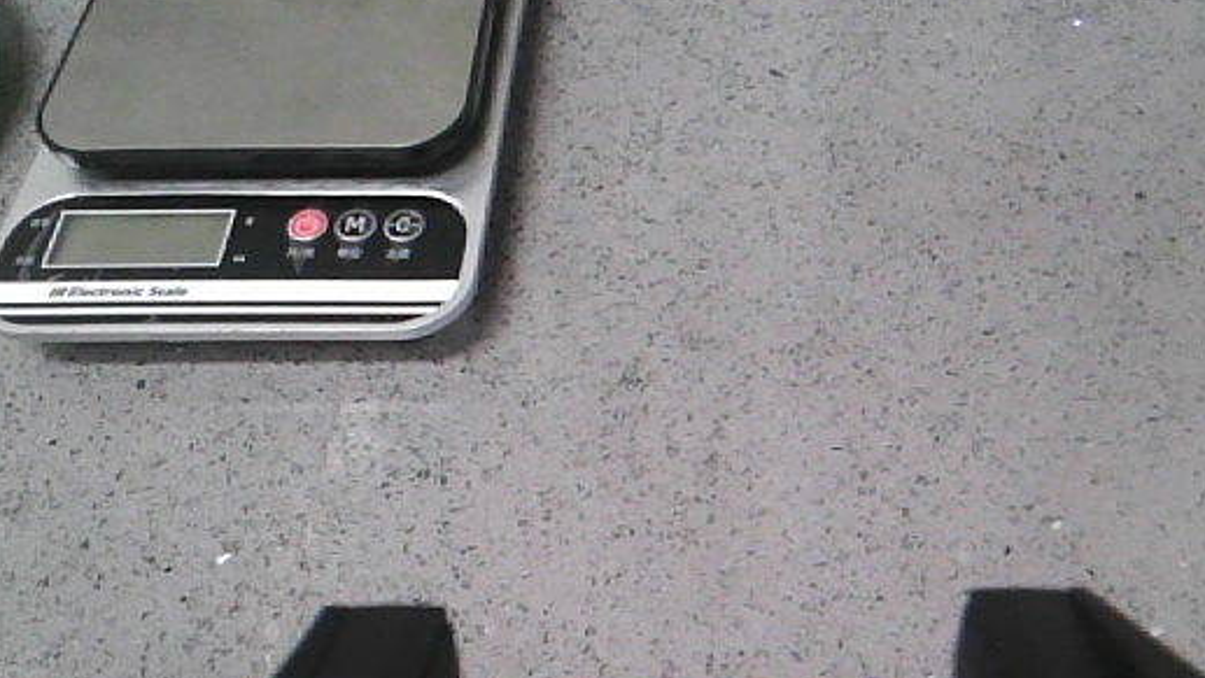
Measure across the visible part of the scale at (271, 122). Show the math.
True size: about 14.2 cm
Opposite edges: (43, 105), (507, 101)
Size in the image = sqrt((507 - 43)^2 + (105 - 101)^2) = 464 px
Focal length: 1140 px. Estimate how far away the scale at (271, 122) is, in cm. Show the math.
Distance from the camera = focal length * true size / size in the image = 1140 * 14.2 / 464 = 34.9 cm
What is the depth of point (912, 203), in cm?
36.5
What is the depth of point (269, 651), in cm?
29.4
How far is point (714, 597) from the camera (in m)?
0.295
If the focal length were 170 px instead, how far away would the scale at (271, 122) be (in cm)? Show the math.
Distance from the camera = focal length * true size / size in the image = 170 * 14.2 / 464 = 5.2 cm
